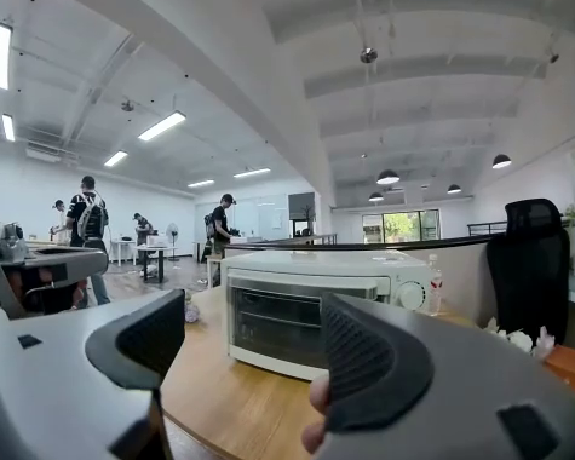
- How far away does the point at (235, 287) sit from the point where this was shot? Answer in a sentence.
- It's about 1.3 feet away.
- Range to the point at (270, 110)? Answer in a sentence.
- Its depth is about 5.2 feet.
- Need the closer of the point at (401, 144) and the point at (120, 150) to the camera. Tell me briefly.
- Should be the point at (120, 150).
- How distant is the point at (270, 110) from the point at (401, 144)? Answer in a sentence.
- My estimate is 16.0 feet.
